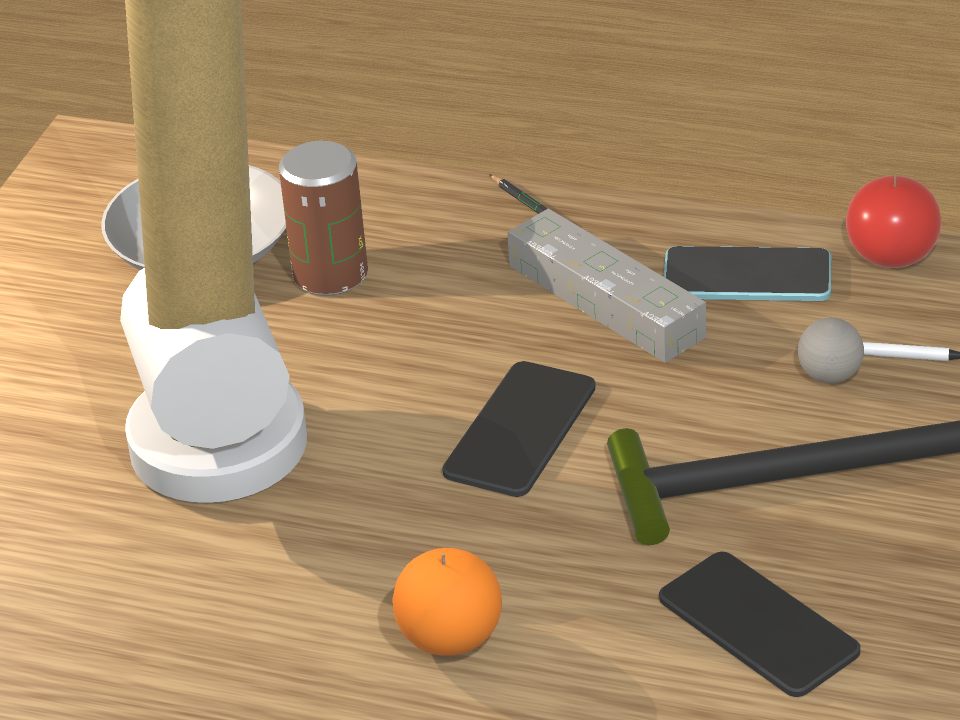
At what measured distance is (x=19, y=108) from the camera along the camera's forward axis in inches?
165.41

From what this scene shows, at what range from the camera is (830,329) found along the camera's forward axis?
7.210ft

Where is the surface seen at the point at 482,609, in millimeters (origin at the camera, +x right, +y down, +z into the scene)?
(2, 180, 1968)

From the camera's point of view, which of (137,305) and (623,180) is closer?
(137,305)

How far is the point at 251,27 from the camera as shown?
434.8cm

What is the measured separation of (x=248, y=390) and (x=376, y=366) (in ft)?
0.64

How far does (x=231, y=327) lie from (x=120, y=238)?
0.36 meters

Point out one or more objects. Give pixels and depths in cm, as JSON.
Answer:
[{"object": "phone", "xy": [760, 623], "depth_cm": 200.2}, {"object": "hammer", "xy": [759, 467], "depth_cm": 211.9}]

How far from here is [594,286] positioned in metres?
2.29

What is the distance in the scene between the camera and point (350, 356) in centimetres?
229.4

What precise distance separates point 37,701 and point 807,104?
2.32 m

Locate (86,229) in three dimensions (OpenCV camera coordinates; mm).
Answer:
(-355, -118, 2462)

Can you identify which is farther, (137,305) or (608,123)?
(608,123)

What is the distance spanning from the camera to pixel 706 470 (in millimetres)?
2116

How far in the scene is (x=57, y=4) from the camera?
4.44 m

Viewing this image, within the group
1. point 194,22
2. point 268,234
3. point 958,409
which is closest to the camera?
point 194,22

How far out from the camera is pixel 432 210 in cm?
245.3

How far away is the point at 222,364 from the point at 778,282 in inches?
20.26
